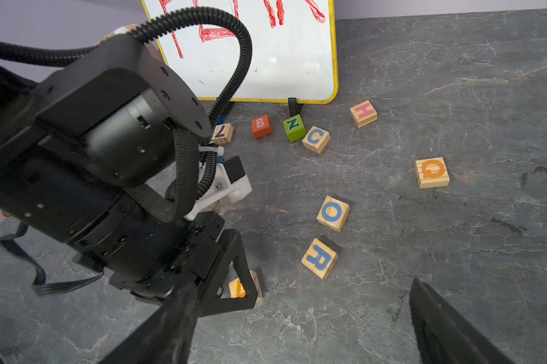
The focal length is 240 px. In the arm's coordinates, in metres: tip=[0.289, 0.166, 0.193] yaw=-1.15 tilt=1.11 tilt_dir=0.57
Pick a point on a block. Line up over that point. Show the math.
Block: at (318, 260)
Spot straight below the gripper: (356, 329)
Error right in the image ≈ -0.031 m
Error up in the image ≈ 0.058 m
Image right, in the arm's axes = (cos(yaw), sin(yaw)) = (cos(-1.15), sin(-1.15)) = (0.408, -0.913)
Image up, in the arm's axes = (-sin(yaw), cos(yaw)) = (0.913, 0.408)
Move = error right × image right + error up × image up = -0.031 × (0.408, -0.913) + 0.058 × (0.913, 0.408) = (0.040, 0.052) m
New position = tip + move = (0.289, 0.166) + (0.040, 0.052) = (0.329, 0.218) m
Length of the move = √(0.040² + 0.052²) = 0.066 m
Lined up before the move (within 0.02 m)? 0.066 ≥ 0.02, so no
